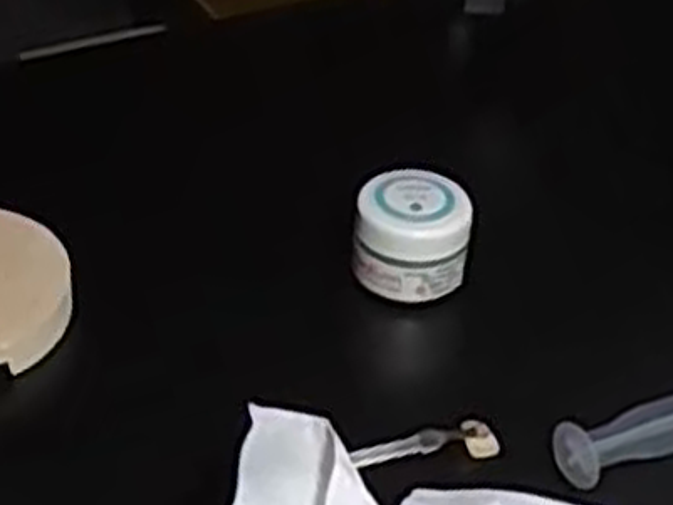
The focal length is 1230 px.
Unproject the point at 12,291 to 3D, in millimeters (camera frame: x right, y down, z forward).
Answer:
(-92, 11, 342)

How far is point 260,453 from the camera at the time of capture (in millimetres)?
268

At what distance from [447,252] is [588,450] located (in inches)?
2.97

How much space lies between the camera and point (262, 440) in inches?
10.72

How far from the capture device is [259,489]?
10.23 inches

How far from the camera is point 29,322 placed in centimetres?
33.2

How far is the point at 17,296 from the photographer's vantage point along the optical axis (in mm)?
341

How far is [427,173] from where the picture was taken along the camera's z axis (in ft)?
1.199

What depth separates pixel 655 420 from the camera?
319 millimetres

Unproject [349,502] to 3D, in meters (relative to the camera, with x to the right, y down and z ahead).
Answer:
(0.002, 0.051, 0.258)

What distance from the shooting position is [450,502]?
286 millimetres

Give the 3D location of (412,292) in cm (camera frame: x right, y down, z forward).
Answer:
(2.1, 1.1, 35.9)

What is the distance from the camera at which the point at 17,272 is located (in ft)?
1.148
